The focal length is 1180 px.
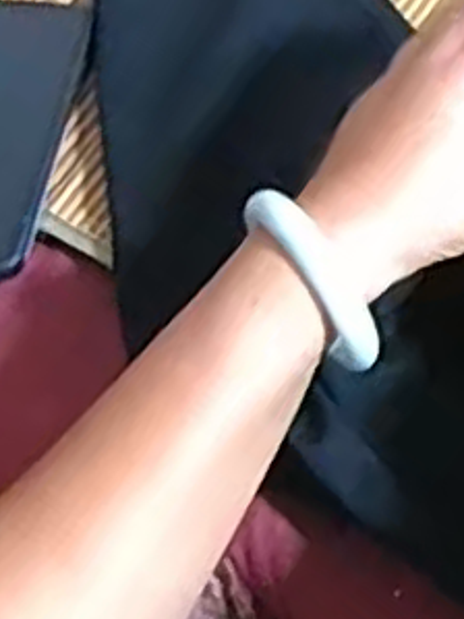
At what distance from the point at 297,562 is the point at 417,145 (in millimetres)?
184

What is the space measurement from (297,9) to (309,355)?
242mm

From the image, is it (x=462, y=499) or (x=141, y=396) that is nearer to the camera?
(x=141, y=396)

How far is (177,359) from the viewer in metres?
0.419

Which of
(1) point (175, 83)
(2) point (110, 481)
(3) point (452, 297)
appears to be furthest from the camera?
(1) point (175, 83)

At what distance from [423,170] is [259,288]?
72 millimetres

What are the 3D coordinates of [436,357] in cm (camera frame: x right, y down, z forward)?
(8.2, 1.9, 46.9)

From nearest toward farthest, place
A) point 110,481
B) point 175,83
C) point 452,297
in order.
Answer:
1. point 110,481
2. point 452,297
3. point 175,83

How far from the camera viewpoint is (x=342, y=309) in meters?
0.422

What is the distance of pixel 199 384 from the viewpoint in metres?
0.415

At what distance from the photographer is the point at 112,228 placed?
55.2cm

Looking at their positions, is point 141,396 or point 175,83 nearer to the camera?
point 141,396

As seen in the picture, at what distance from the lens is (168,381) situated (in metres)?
0.418

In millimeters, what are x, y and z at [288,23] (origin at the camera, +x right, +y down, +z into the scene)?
(29, -139, 596)

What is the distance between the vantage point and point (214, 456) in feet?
1.365

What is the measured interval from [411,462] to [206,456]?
3.94 inches

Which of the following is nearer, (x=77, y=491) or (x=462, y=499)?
(x=77, y=491)

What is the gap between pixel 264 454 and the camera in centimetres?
43.2

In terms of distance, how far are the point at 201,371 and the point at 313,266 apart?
0.177ft

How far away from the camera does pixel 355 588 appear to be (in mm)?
486

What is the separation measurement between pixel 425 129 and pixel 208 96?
182mm

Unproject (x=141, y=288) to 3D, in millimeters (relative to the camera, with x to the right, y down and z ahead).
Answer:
(-40, -9, 537)

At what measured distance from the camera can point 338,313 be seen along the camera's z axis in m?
0.422
